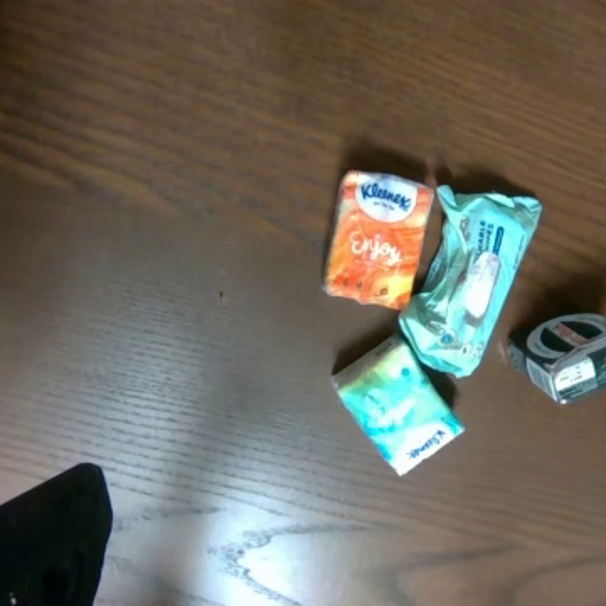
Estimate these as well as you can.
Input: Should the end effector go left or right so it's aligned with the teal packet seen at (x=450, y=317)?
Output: Going by the photo, right.
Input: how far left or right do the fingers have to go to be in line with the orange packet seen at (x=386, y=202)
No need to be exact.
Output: About 1 centimeter to the right, I think.
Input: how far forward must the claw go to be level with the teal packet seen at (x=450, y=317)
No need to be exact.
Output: 22 centimeters along the approach axis.
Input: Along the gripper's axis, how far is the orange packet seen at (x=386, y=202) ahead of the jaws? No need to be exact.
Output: That'd be 24 centimeters.
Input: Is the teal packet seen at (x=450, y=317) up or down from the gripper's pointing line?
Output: Shift down.
